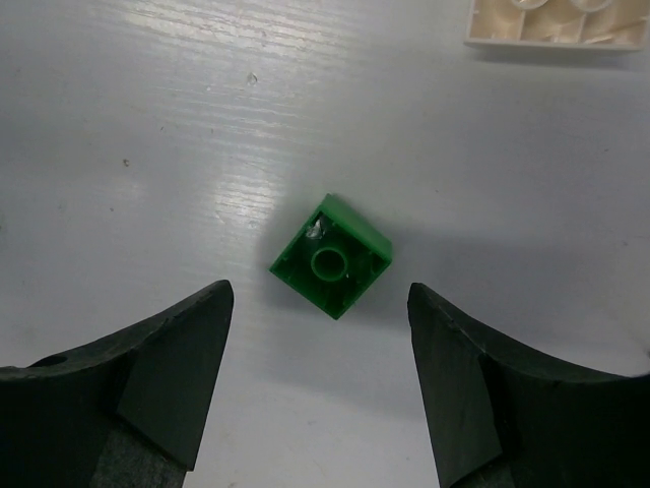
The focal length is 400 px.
**Test: the small green brick @ (330, 256) width greater than 60mm?**
no

**Which sits in front relative to the camera, the tan brick @ (554, 25) or the small green brick @ (330, 256)?**
the tan brick

